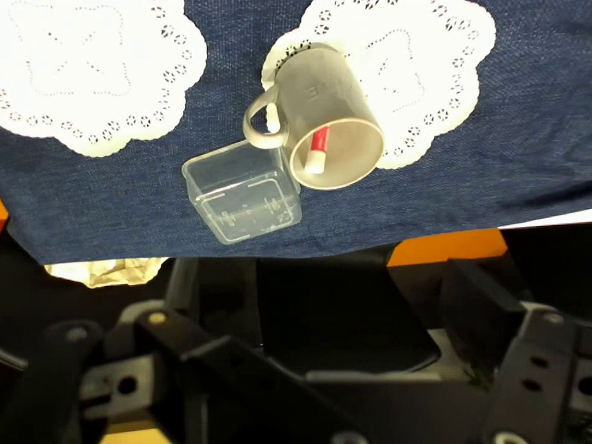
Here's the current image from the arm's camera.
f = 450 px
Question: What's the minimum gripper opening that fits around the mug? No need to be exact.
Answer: 0.13 meters.

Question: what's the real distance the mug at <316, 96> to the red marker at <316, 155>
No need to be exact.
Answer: 0.05 meters.

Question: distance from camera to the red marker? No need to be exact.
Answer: 0.43 meters.

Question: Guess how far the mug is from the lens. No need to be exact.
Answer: 0.41 meters.

